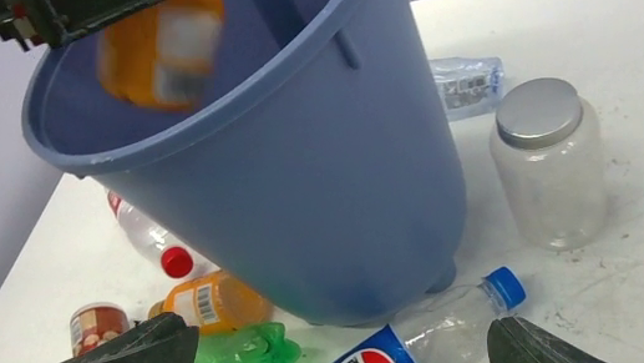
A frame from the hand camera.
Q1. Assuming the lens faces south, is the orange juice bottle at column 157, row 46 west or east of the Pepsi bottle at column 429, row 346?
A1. east

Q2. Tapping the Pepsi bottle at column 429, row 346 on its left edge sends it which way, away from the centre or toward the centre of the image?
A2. away from the centre

